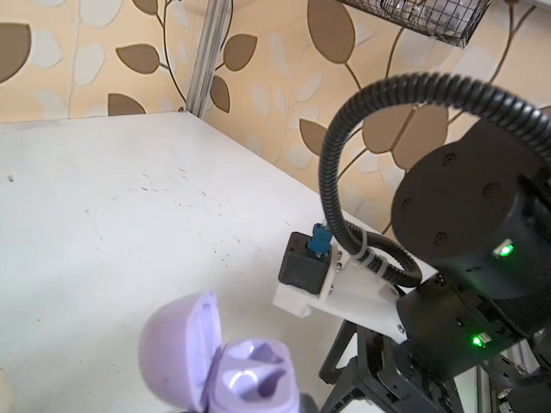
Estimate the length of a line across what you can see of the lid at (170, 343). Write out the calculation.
Physical size ≈ 2.0 cm
Endpoints: (139, 336), (216, 355)
Size in the image = √((216 - 139)² + (355 - 336)²) = 79 px
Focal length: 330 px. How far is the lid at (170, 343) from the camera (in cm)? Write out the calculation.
Distance = focal length · physical size / size in the image = 330 · 2.0 / 79 = 8.4 cm
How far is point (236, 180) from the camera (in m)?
0.61
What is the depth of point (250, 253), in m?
0.45
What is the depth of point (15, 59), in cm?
49.2
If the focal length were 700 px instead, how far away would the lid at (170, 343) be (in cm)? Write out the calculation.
Distance = focal length · physical size / size in the image = 700 · 2.0 / 79 = 17.7 cm
